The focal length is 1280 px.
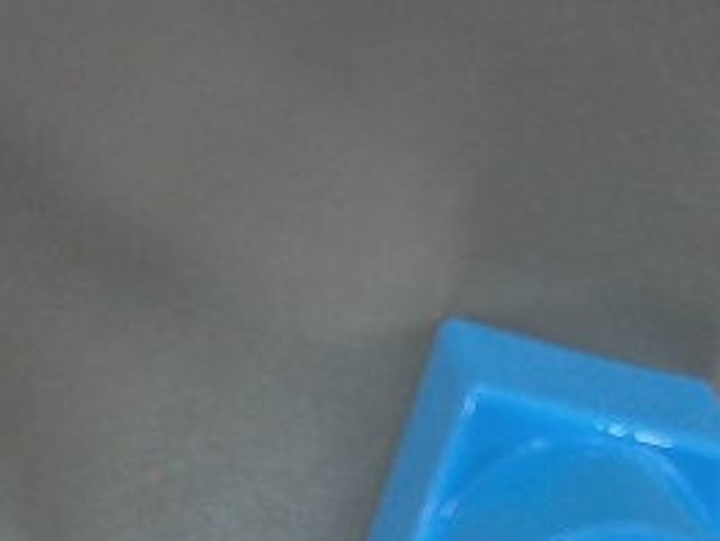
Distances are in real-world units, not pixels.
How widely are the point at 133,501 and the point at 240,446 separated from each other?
1.5 cm

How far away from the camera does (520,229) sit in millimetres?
141

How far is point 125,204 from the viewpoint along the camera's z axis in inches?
5.39

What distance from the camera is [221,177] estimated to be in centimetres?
13.7

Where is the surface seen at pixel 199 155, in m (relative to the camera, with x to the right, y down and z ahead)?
(-0.017, -0.012, 0.136)

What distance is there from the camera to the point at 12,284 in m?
0.139

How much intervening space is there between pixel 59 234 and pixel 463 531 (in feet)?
0.175

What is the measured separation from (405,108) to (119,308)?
3.8 cm

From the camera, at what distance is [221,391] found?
0.476 ft

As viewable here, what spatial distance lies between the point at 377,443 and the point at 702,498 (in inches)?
1.45

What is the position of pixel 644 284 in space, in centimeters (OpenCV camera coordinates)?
(3.1, 0.2, 14.4)

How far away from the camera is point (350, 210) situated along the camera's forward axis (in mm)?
139

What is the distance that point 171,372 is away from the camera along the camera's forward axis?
14.4 centimetres

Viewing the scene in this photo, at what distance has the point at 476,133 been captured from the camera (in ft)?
0.449

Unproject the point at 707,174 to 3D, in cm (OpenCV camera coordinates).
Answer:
(3.7, -1.0, 14.0)

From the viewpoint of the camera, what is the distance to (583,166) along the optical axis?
139mm
